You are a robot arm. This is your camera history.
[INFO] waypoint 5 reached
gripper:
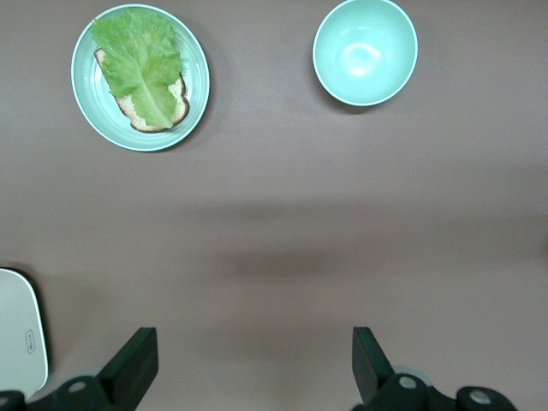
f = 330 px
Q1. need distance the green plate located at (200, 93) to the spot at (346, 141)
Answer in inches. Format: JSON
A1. {"answer_in": 9.0}

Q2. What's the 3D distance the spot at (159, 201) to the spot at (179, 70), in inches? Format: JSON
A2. {"answer_in": 7.9}

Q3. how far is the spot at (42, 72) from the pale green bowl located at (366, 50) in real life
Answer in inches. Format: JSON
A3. {"answer_in": 18.9}

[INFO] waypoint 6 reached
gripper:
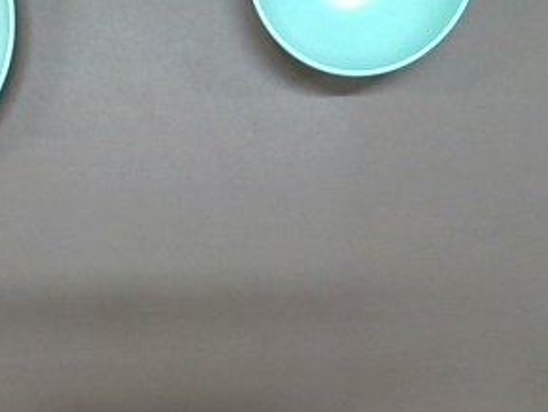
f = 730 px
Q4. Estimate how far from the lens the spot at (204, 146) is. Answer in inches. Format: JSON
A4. {"answer_in": 20.0}

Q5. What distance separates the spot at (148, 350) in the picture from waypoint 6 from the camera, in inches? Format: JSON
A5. {"answer_in": 20.2}

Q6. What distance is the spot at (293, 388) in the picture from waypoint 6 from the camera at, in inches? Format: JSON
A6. {"answer_in": 20.8}

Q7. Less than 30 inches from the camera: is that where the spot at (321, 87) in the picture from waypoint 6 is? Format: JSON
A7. {"answer": true}

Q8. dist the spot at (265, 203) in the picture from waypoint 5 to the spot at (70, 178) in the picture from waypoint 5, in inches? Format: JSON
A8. {"answer_in": 12.4}

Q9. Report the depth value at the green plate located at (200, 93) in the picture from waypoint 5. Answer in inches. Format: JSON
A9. {"answer_in": 19.1}

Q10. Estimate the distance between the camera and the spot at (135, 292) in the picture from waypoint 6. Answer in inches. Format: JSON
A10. {"answer_in": 20.0}

